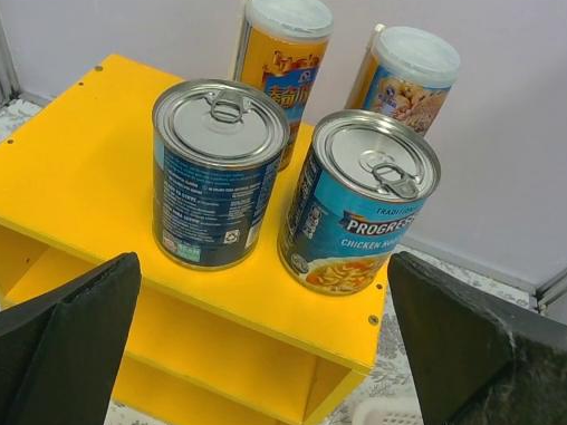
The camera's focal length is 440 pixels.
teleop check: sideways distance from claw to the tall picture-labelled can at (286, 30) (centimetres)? The side-to-side move that centers the gripper on the tall picture-labelled can at (286, 30) is 1.4 centimeters to the right.
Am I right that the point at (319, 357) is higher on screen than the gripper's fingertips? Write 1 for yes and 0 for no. 0.
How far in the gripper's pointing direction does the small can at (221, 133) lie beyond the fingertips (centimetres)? Along the tool axis, the small can at (221, 133) sits beyond the tool tip by 12.6 centimeters.
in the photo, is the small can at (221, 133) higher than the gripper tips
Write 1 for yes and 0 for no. 1.
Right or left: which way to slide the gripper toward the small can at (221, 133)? To center on the small can at (221, 133), the arm must translate left.
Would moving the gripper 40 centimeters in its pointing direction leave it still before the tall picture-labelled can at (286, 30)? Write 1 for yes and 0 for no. 0
